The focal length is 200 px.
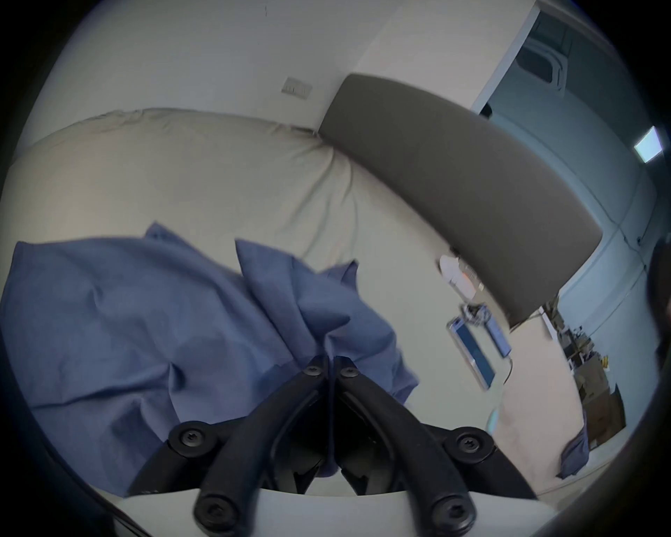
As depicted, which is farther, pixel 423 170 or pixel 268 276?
pixel 423 170

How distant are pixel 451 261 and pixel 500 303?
1.048ft

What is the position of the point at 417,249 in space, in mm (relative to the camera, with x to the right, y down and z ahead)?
(210, -52, 484)

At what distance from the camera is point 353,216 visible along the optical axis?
43.4cm

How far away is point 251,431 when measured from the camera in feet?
0.147

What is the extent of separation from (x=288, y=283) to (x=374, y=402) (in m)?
0.115

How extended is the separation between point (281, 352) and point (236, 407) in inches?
2.26

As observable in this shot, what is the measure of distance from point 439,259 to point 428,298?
8.41 inches

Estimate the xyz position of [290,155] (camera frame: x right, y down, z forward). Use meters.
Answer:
(-0.146, -0.368, 0.565)

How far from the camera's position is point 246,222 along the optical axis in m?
0.264

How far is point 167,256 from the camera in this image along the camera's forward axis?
0.150m

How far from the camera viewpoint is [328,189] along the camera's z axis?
18.91 inches

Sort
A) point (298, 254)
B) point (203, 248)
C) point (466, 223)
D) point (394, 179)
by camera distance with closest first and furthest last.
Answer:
point (203, 248), point (298, 254), point (466, 223), point (394, 179)

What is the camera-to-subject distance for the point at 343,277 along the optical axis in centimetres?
26.2

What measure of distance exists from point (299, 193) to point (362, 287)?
243 mm

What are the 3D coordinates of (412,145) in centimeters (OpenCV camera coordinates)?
(31.5, -50.9, 67.7)

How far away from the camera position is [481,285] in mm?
560

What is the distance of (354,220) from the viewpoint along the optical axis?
42.5 centimetres

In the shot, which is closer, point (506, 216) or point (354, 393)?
point (354, 393)

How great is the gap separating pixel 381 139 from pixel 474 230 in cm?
57.7

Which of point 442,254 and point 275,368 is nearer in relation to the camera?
point 275,368

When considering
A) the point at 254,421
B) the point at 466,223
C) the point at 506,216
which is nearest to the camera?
the point at 254,421

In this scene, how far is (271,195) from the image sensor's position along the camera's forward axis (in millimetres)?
346
